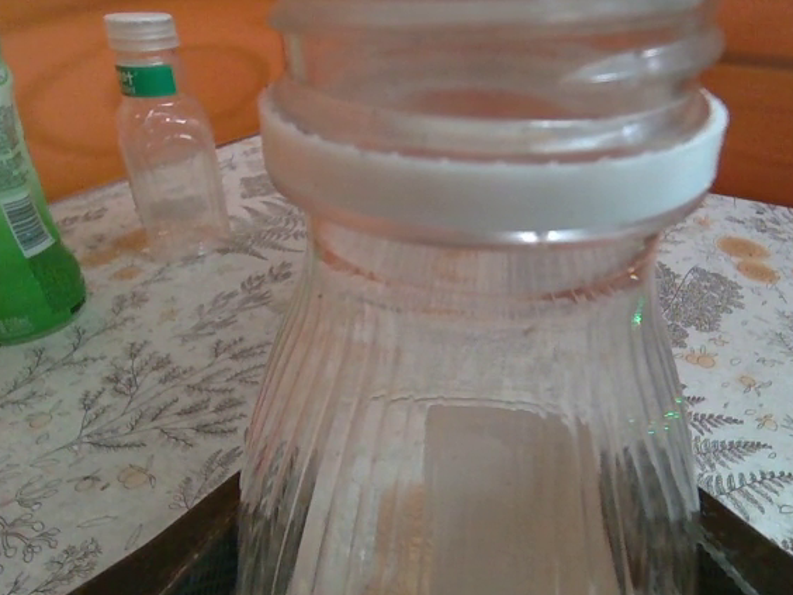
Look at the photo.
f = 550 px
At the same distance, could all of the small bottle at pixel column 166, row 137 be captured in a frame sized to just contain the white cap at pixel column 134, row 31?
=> no
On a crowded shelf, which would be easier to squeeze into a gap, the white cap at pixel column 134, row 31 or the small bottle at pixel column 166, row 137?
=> the white cap
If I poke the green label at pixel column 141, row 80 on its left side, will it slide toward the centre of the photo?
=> yes
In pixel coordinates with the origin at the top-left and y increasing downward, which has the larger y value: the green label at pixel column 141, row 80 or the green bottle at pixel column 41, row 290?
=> the green bottle
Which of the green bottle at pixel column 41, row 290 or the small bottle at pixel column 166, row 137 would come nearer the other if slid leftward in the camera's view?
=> the small bottle
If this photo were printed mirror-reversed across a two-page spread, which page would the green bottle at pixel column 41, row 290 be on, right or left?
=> right
